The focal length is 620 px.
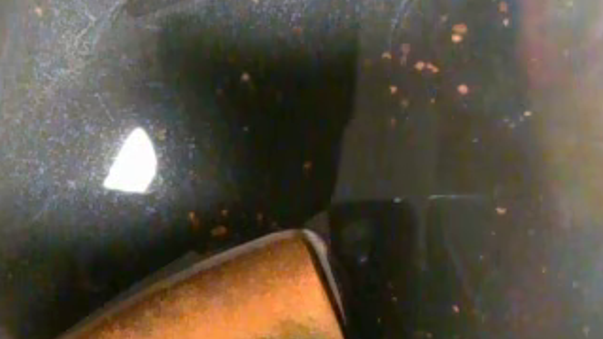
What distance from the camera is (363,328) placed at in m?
0.10

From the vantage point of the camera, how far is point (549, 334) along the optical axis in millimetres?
106

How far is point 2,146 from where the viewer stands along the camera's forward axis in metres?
0.09

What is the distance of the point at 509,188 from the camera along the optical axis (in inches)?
3.96

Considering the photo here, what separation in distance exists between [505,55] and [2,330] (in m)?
0.09

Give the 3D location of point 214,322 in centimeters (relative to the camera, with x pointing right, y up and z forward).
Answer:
(-1.2, -2.1, 8.4)

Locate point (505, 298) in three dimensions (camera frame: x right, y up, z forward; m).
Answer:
(0.032, -0.021, 0.104)

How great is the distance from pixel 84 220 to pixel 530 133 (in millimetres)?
71

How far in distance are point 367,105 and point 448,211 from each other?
21 mm

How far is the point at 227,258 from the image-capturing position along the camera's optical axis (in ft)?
0.31

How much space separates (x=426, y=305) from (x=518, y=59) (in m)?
0.04

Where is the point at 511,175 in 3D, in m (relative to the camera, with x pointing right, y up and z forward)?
(0.032, -0.001, 0.100)

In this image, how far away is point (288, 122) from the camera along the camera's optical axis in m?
0.10

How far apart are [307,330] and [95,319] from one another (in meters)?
0.04

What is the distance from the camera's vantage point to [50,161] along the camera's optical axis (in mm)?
93

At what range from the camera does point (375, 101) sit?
0.316 ft

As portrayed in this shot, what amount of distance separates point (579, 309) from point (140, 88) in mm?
78

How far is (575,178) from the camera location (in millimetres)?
101
